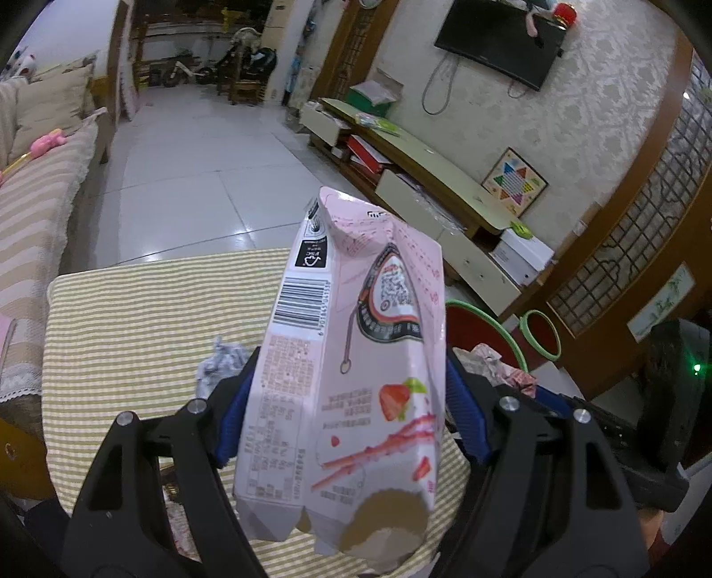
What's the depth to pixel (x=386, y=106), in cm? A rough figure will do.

166 cm

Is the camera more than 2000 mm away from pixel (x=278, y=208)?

no

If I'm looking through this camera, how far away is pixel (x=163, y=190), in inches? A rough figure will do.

42 in

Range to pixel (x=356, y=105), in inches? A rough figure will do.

66 in

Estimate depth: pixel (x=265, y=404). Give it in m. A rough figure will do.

0.08 m

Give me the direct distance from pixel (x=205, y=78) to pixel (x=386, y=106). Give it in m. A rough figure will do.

3.01 m

